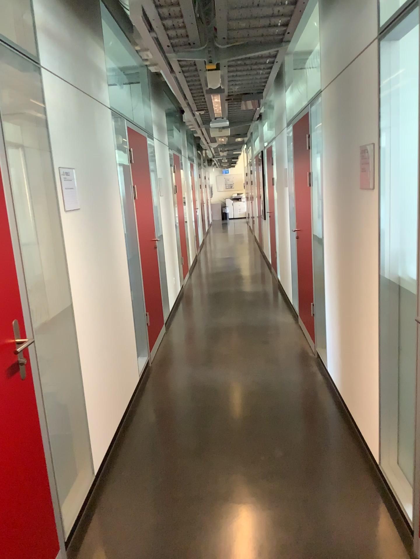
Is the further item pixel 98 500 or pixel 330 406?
pixel 330 406

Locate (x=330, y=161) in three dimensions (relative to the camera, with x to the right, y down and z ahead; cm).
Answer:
(78, -72, 297)

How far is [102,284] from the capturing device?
2.92 metres

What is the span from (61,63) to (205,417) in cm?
235

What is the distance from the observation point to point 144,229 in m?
4.41

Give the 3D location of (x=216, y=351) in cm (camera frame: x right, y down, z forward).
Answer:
(7, 76, 450)

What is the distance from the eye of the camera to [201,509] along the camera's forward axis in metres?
2.28

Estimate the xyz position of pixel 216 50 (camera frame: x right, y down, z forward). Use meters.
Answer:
(0.04, -1.24, 2.56)

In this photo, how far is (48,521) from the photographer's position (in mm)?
1877

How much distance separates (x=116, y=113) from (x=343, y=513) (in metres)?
2.94

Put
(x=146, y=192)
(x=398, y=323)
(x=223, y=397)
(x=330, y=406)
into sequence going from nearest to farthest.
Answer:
(x=398, y=323), (x=330, y=406), (x=223, y=397), (x=146, y=192)

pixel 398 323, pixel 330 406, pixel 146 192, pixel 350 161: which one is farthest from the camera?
pixel 146 192

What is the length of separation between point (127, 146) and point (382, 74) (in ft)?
7.34

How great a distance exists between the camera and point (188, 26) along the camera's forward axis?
2393 millimetres

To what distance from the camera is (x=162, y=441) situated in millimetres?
2928

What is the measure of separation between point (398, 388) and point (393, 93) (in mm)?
1361

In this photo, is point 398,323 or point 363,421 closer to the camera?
point 398,323

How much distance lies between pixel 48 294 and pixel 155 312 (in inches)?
110

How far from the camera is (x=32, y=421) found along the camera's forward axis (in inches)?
70.6

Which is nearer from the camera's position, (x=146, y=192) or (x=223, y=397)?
(x=223, y=397)

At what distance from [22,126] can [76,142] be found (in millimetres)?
676

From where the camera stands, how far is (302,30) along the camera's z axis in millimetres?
3229

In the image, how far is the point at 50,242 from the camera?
213cm
